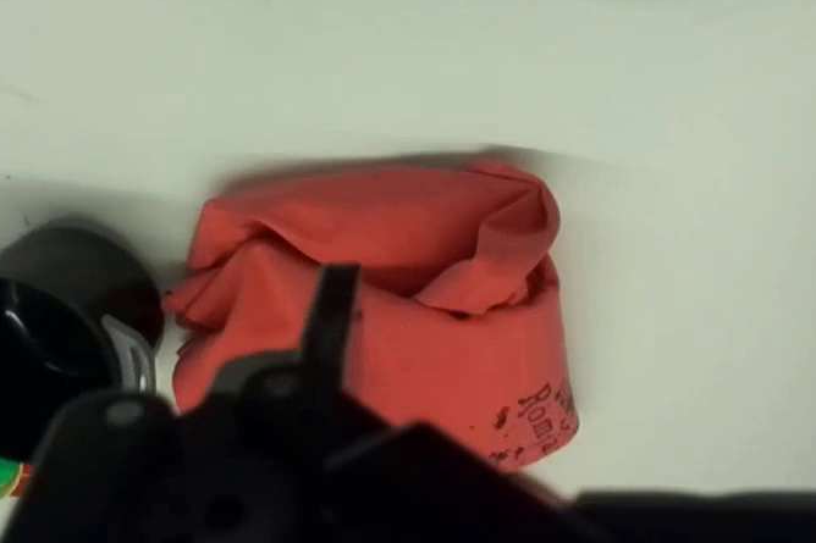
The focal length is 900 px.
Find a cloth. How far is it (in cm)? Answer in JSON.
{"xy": [457, 364], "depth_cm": 46.7}
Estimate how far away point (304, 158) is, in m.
0.506
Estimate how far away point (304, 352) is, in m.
0.126
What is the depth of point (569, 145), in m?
0.493
